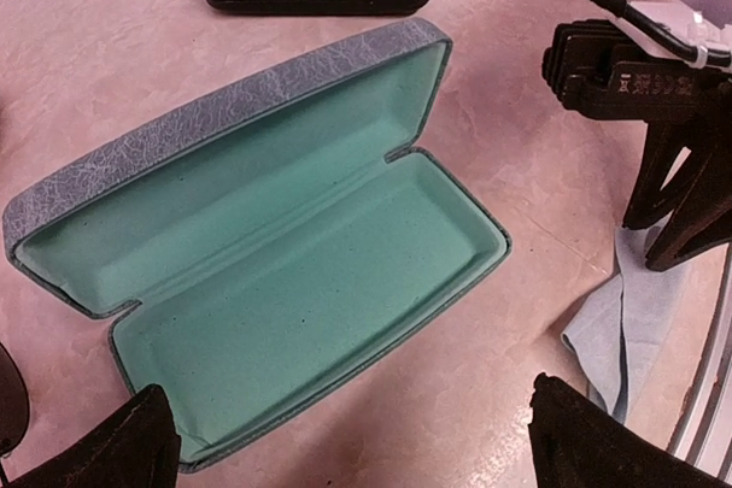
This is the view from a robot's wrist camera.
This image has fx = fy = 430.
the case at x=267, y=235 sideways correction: 3.4cm to the left
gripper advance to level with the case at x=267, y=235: 8.6cm
